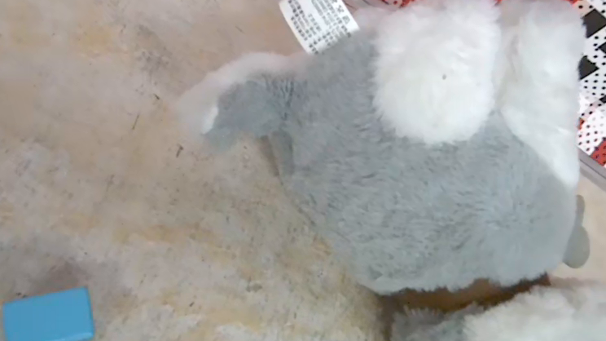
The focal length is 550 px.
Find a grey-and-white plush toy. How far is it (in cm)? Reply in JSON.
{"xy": [419, 125], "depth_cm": 23.2}
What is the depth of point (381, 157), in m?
0.235
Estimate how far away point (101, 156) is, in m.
0.263
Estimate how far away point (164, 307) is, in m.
0.252
